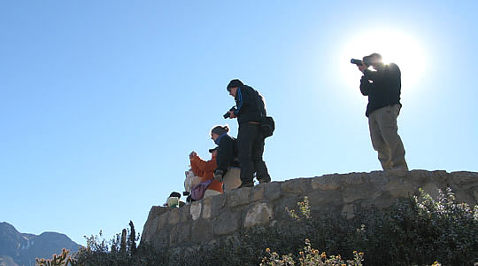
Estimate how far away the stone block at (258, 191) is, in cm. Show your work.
Edges: (258, 184), (258, 201)
True span ≈ 20.1 cm
Span in the image = 201 - 184 = 17 px
Focal length ≈ 490 px
Distance from the camera = focal length · true span / span in the image = 490 · 20.1 / 17 = 579.4 cm
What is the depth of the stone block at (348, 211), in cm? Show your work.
Edges: (348, 204), (348, 219)
True span ≈ 15.9 cm
Span in the image = 219 - 204 = 15 px
Distance from the camera = focal length · true span / span in the image = 490 · 15.9 / 15 = 519.4 cm
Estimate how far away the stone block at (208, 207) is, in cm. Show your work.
Edges: (208, 197), (206, 218)
True span ≈ 27.8 cm
Span in the image = √((208 - 206)² + (218 - 197)²) = 21 px
Distance from the camera = focal length · true span / span in the image = 490 · 27.8 / 21 = 648.7 cm
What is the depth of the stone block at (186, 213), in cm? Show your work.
Edges: (187, 203), (187, 221)
True span ≈ 24.4 cm
Span in the image = 221 - 203 = 18 px
Distance from the camera = focal length · true span / span in the image = 490 · 24.4 / 18 = 664.2 cm
